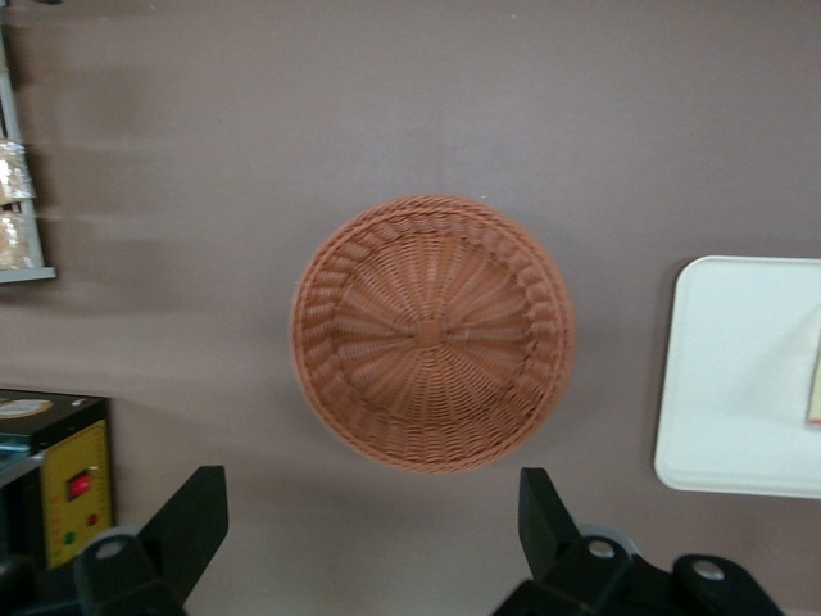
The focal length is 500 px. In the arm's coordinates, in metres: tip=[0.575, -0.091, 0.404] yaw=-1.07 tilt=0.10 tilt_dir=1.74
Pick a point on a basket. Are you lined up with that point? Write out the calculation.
Basket: at (434, 330)
Going straight down, the gripper lands at: (433, 314)
Gap right in the image ~ 0.000 m
Gap up in the image ~ -0.018 m
Image right, in the arm's axes = (cos(yaw), sin(yaw)) = (cos(-1.07), sin(-1.07)) = (0.480, -0.877)
Image up, in the arm's axes = (-sin(yaw), cos(yaw)) = (0.877, 0.480)
Move = gap right * image right + gap up * image up = 0.000 * (0.480, -0.877) + (-0.018) * (0.877, 0.480) = (-0.016, -0.009) m
New position = tip + move = (0.575, -0.091) + (-0.016, -0.009) = (0.559, -0.100) m
Distance to move = sqrt((-0.016)**2 + (-0.009)**2) = 0.018 m
Lined up (within 0.02 m)? 0.018 < 0.02, so yes
